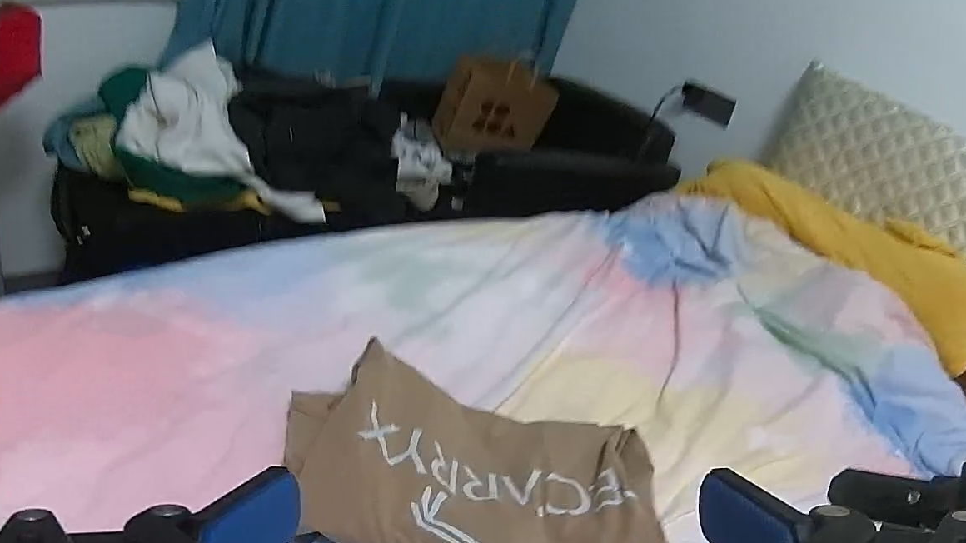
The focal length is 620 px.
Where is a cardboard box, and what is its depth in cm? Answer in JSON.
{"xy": [496, 112], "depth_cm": 186.0}
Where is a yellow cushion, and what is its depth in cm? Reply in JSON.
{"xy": [854, 245], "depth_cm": 115.8}
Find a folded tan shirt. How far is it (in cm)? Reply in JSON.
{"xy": [480, 478], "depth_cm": 48.8}
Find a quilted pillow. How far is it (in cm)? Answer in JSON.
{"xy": [938, 178], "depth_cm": 112.0}
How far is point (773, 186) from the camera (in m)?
1.32
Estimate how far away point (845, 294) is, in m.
0.93
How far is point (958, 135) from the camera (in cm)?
107.0
